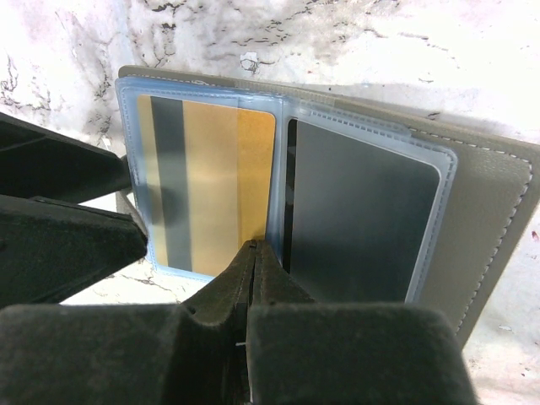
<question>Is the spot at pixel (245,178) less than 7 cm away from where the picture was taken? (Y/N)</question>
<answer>N</answer>
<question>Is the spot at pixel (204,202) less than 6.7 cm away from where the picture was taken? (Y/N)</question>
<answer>N</answer>
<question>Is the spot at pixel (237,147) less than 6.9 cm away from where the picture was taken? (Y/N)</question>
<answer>N</answer>
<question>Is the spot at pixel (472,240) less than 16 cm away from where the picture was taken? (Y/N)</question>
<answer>Y</answer>
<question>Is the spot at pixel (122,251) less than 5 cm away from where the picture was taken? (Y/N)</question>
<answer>N</answer>
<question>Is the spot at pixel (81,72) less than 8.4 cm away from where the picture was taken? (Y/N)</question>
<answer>N</answer>
